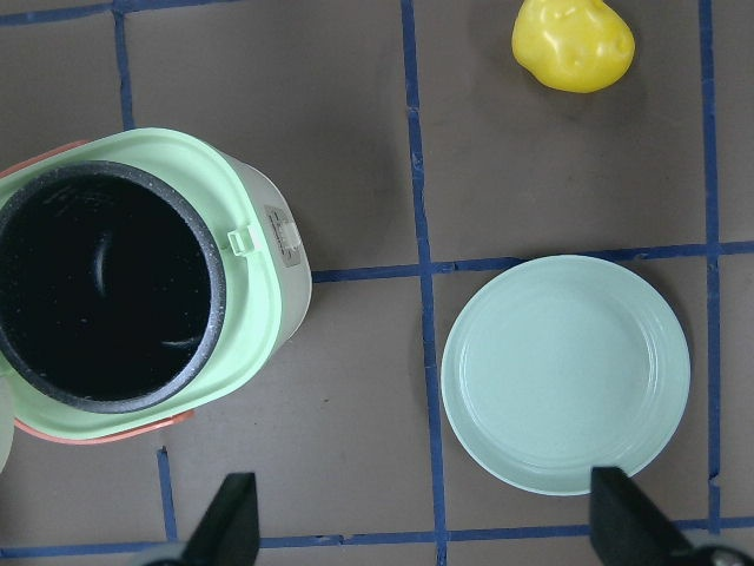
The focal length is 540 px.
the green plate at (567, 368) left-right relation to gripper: right
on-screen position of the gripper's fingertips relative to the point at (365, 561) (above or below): above
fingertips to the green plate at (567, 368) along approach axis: 11.8 inches
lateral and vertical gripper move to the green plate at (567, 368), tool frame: right by 5.8 inches, down by 1.7 inches
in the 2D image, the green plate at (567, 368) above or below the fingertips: above
